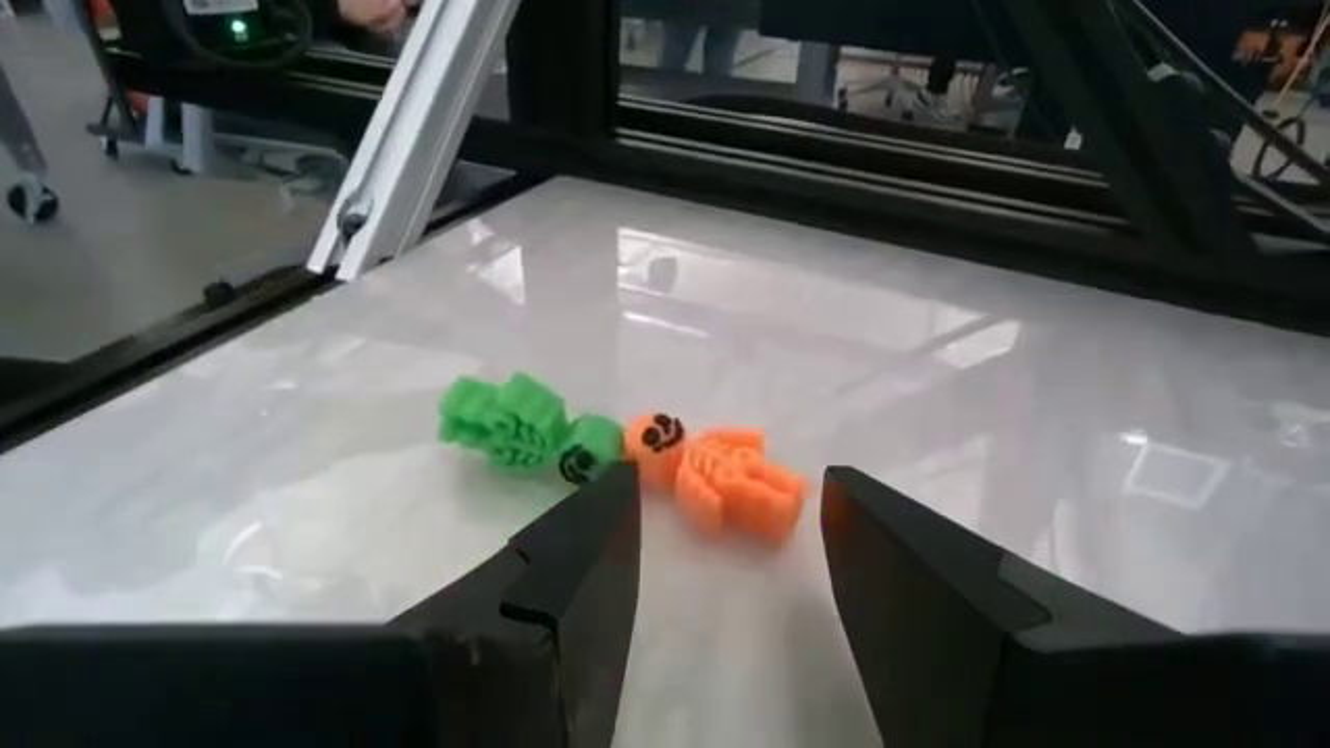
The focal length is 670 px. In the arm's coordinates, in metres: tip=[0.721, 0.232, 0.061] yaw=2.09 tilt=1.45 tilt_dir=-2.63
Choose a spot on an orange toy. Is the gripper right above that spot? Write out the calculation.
Orange toy: pixel (717, 470)
Where the gripper would land: (722, 564)
Error right in the picture: about -0.001 m
Error up in the picture: about 0.010 m
Picture right, in the arm's axes = (cos(yaw), sin(yaw)) = (cos(2.09), sin(2.09)) = (-0.496, 0.868)
Picture up, in the arm's axes = (-sin(yaw), cos(yaw)) = (-0.868, -0.496)
Move = error right * picture right + error up * picture up = -0.001 * (-0.496, 0.868) + 0.010 * (-0.868, -0.496) = (-0.008, -0.006) m
Goal = tip + move = (0.721, 0.232) + (-0.008, -0.006) = (0.713, 0.226) m
Distance to move = sqrt((-0.008)^2 + (-0.006)^2) = 0.010 m
Lined up (within 0.02 m)? 0.010 < 0.02, so yes
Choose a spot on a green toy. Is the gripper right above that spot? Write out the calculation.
Green toy: pixel (510, 422)
Where the gripper would land: (722, 564)
Error right in the picture: about -0.040 m
Error up in the picture: about 0.018 m
Picture right, in the arm's axes = (cos(yaw), sin(yaw)) = (cos(2.09), sin(2.09)) = (-0.496, 0.868)
Picture up, in the arm's axes = (-sin(yaw), cos(yaw)) = (-0.868, -0.496)
Move = error right * picture right + error up * picture up = -0.040 * (-0.496, 0.868) + 0.018 * (-0.868, -0.496) = (0.004, -0.044) m
Goal = tip + move = (0.721, 0.232) + (0.004, -0.044) = (0.725, 0.188) m
Distance to move = sqrt(0.004^2 + (-0.044)^2) = 0.044 m
Lined up (within 0.02 m)? 0.044 >= 0.02, so no
